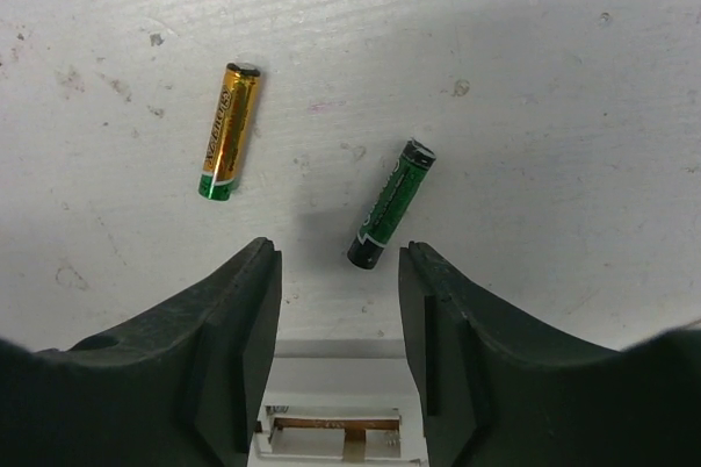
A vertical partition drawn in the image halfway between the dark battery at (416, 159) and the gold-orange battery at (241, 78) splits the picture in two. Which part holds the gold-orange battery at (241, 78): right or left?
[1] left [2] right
[1] left
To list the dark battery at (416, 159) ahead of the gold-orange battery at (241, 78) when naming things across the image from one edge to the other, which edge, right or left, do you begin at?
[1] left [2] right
[2] right
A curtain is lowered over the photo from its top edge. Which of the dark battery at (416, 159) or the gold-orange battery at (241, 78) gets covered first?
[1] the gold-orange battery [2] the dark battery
[1] the gold-orange battery
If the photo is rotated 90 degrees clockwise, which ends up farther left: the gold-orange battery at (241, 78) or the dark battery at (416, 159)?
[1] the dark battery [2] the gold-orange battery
[1] the dark battery
